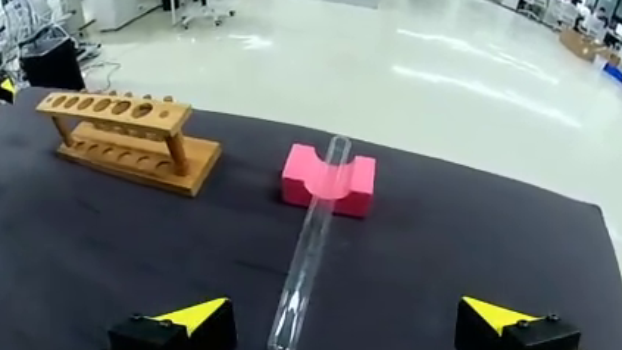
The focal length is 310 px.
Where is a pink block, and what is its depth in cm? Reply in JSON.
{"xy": [306, 174], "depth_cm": 26.6}
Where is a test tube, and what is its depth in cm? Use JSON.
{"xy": [309, 249], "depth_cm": 25.4}
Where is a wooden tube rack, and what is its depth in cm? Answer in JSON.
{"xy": [143, 144], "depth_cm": 28.7}
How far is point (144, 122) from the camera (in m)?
0.212
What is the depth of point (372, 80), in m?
2.044
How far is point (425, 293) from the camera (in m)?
0.246
